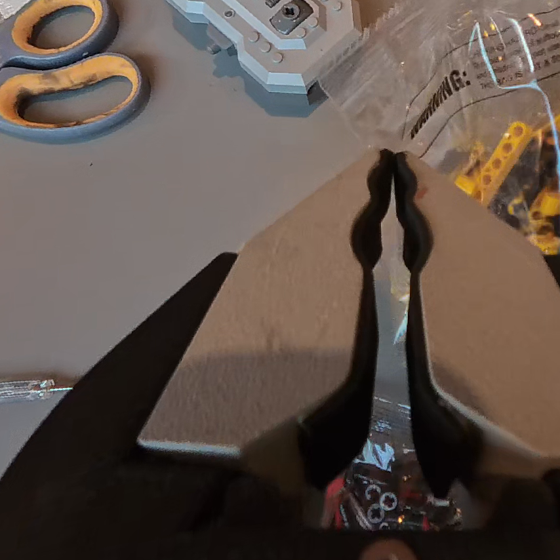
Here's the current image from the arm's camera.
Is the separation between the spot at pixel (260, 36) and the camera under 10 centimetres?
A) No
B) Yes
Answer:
A
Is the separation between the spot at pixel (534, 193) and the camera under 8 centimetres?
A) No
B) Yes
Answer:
A
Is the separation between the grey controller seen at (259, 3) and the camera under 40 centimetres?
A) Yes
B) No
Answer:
A
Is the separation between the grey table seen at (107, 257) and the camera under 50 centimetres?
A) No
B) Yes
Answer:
B
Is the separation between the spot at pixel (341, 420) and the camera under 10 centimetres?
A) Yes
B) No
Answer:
A
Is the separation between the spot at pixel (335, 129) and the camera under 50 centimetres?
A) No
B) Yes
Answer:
B
